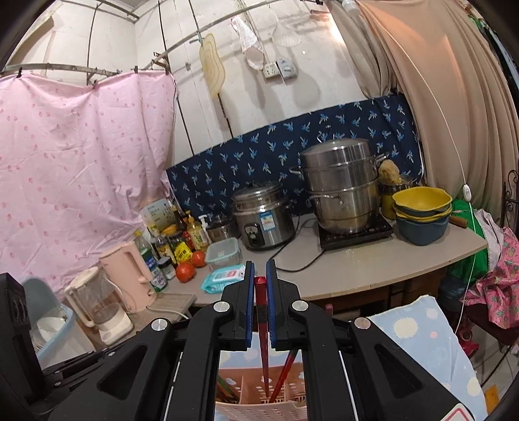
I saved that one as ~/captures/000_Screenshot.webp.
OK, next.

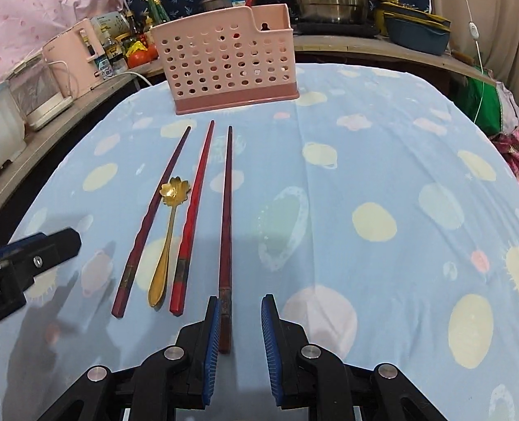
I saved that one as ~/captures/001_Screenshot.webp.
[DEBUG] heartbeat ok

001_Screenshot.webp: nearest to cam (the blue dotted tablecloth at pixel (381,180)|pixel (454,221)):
pixel (454,221)
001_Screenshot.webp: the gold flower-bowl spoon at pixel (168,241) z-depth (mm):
184
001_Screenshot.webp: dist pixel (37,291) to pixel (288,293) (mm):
230
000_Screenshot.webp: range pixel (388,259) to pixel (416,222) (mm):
152
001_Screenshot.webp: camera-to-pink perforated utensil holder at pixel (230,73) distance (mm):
315
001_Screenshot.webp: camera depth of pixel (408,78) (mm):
409
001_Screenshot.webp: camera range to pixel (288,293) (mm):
144
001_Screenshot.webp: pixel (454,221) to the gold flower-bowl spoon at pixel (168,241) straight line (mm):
228
